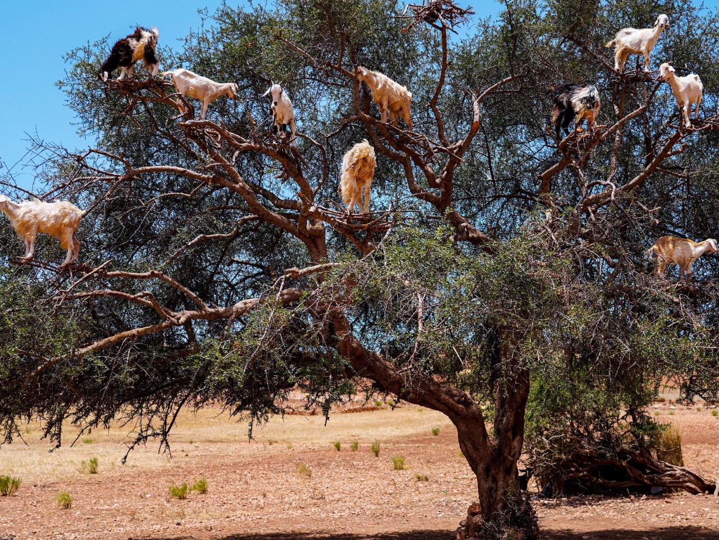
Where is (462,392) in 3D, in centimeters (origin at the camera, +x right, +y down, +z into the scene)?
(131, 155, 1005)

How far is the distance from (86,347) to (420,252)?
362 cm

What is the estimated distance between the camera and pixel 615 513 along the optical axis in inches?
558

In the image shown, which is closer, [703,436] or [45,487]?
[45,487]

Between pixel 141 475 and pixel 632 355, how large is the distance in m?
17.1

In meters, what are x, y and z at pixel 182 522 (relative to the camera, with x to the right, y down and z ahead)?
(-3.30, 4.74, 15.36)

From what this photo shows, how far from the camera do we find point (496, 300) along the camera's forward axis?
7.44m

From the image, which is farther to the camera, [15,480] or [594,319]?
[15,480]

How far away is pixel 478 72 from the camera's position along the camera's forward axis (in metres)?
12.1

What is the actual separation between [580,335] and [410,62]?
6499 millimetres

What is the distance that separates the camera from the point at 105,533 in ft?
46.8

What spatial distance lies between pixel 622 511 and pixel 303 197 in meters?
9.14

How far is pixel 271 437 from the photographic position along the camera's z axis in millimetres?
33972

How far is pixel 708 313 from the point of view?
1003 centimetres

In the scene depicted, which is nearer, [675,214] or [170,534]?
[675,214]

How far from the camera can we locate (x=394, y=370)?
901cm

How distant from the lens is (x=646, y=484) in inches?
621

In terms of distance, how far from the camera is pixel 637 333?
786 cm

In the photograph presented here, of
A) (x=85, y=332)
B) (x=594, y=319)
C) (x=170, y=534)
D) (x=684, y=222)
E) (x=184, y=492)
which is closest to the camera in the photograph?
(x=594, y=319)

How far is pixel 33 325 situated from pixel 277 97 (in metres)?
3.34

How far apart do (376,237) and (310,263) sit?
179 centimetres

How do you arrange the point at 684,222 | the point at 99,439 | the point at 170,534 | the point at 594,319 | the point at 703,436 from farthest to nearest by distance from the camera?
the point at 99,439
the point at 703,436
the point at 170,534
the point at 684,222
the point at 594,319

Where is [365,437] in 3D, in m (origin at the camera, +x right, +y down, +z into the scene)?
(0.30, 6.97, 33.36)
